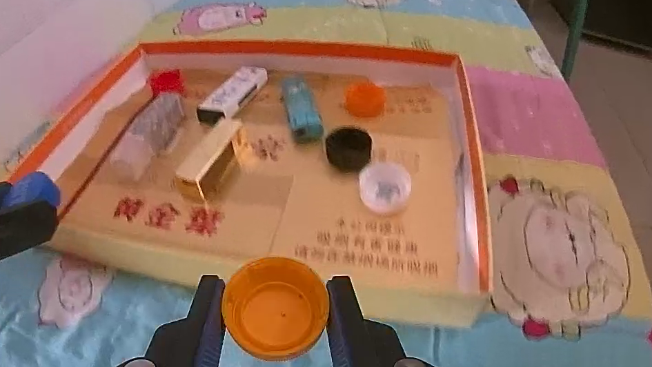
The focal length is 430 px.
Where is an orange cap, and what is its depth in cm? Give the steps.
Location: (277, 301)
Edge pixels: (275, 256), (275, 360)
Span in the image = 360 - 256 = 104 px
Actual span ~ 2.9 cm
Depth = focal length * actual span / span in the image = 430 * 2.9 / 104 = 12.0 cm
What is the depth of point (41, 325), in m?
0.206
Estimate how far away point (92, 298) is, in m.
0.218
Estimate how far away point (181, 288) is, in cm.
21.9
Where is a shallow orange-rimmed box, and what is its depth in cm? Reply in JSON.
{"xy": [395, 67], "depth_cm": 34.1}
